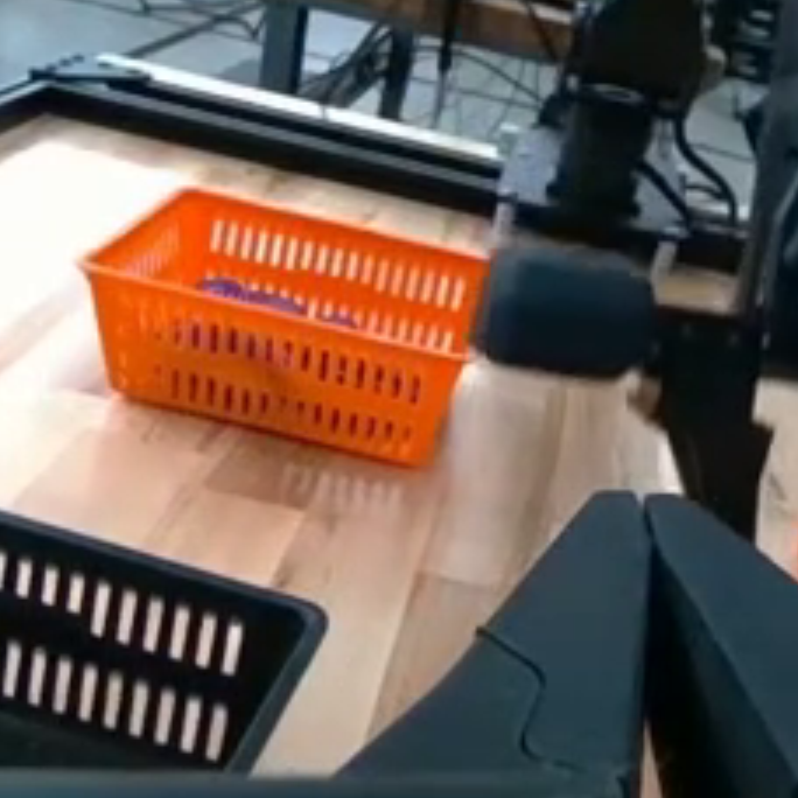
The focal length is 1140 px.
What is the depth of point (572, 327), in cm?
27.0
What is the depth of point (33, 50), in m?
3.595
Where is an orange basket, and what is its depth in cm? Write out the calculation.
Location: (323, 365)
Opposite edges: (89, 275), (460, 365)
Size in the image = √((460 - 89)² + (365 - 275)²) = 382 px
True size ≈ 14.0 cm
Distance from the camera = focal length · true size / size in the image = 1140 · 14.0 / 382 = 41.8 cm
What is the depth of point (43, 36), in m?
3.739
